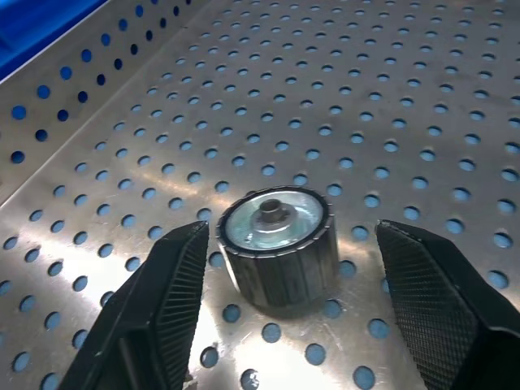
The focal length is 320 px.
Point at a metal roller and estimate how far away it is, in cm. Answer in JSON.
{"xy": [275, 235], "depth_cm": 10.0}
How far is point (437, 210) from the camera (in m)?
0.130
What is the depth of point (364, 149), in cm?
15.3
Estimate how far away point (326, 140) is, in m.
0.159
